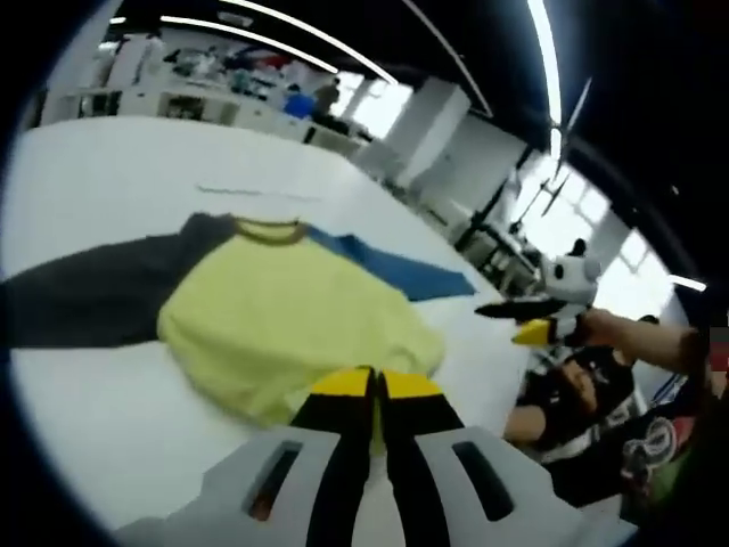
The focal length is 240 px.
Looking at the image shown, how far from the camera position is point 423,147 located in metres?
3.940

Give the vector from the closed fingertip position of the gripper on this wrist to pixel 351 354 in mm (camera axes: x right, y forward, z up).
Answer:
(-20, 101, -34)

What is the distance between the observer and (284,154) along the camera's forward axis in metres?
0.717

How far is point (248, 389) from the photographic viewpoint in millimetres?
153

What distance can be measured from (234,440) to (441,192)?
16.481 ft

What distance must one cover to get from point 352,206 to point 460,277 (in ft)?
1.104

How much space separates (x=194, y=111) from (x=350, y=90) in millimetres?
3869

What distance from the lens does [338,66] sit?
15.530 feet

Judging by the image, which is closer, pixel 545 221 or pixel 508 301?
pixel 508 301

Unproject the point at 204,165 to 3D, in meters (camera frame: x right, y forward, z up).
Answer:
(-0.360, 0.388, 0.217)

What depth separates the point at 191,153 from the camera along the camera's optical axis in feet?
1.318

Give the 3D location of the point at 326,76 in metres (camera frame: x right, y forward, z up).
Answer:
(-1.241, 4.752, 4.955)

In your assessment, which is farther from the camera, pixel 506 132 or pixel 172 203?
pixel 506 132

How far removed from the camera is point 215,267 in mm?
226

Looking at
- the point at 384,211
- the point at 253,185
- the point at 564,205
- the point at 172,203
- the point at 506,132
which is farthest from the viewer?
the point at 506,132

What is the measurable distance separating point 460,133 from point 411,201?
2.267 meters

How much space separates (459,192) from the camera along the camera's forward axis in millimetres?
4438

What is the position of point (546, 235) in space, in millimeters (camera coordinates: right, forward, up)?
(3085, 3528, 590)

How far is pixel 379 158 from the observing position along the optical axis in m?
2.499

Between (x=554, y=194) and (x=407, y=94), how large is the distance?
4437 mm

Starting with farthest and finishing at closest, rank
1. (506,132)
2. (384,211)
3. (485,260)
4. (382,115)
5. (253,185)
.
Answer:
(382,115) → (506,132) → (485,260) → (384,211) → (253,185)

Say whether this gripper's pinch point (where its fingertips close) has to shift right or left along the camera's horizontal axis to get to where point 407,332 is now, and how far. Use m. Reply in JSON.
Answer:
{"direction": "right", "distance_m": 0.042}

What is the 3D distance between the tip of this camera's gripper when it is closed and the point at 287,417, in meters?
0.098

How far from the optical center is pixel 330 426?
6.4 cm

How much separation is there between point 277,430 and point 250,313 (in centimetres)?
17.6

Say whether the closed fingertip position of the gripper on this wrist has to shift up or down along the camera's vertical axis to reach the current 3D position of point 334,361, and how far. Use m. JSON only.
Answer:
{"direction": "down", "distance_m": 0.036}

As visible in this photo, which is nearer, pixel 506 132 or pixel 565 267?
pixel 565 267
